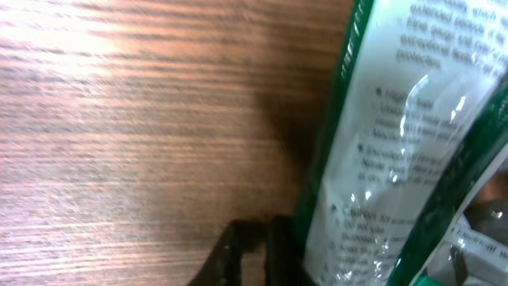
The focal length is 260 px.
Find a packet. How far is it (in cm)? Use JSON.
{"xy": [422, 67], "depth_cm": 7.0}
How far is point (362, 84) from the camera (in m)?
0.07
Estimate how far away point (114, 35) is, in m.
0.07
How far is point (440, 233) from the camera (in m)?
0.09
